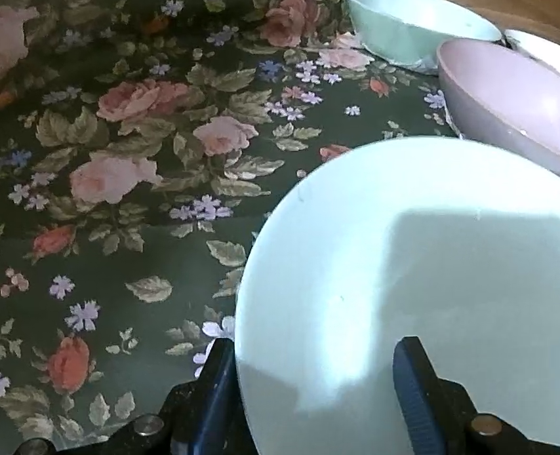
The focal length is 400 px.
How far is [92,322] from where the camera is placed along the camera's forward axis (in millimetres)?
147

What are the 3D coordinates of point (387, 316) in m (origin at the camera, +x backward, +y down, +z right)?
(-0.136, 0.032, 0.038)

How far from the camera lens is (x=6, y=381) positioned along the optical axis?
12.4cm

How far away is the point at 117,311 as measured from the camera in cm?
15.1

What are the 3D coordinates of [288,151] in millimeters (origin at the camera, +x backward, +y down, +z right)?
(-225, -43, 5)

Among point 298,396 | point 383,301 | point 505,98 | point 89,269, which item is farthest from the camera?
point 505,98

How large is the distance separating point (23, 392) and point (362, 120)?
0.781 feet

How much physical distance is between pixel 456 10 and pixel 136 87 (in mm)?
315

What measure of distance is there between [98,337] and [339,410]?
96mm

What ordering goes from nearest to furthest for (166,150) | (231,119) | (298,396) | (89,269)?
1. (298,396)
2. (89,269)
3. (166,150)
4. (231,119)

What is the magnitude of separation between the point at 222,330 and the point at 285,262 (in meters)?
0.038

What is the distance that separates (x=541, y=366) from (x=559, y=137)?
210mm

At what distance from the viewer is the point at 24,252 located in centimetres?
16.4

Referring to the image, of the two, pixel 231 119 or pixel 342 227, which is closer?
pixel 342 227

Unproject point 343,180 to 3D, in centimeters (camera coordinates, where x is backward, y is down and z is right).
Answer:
(-15.8, -1.9, 2.5)

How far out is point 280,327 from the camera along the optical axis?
121 millimetres

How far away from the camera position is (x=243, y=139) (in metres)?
0.228

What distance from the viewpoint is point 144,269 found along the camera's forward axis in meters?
0.165

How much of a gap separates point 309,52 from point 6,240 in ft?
0.826

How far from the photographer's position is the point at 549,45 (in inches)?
13.13

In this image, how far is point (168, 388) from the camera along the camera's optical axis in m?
0.133

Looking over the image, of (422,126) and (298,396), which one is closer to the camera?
(298,396)

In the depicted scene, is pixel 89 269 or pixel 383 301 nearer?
pixel 383 301
